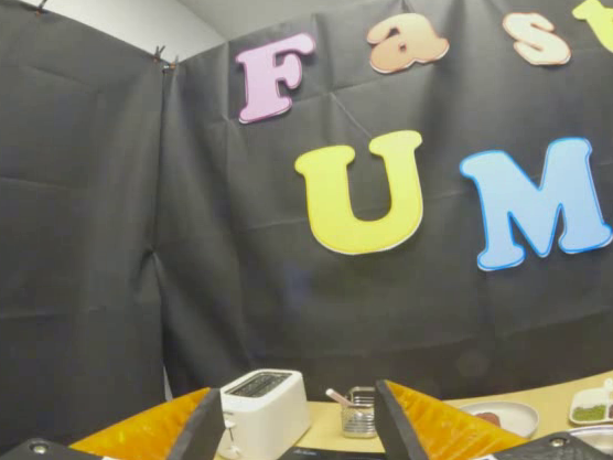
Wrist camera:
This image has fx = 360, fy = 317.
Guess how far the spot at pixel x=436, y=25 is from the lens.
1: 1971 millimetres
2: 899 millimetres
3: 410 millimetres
2
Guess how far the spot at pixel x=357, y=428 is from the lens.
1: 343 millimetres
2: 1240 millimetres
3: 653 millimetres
3
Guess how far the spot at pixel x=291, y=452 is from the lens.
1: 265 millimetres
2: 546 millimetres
2
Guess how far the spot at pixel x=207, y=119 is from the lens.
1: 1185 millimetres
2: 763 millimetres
1
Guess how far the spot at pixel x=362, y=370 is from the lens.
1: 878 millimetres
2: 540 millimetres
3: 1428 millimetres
1
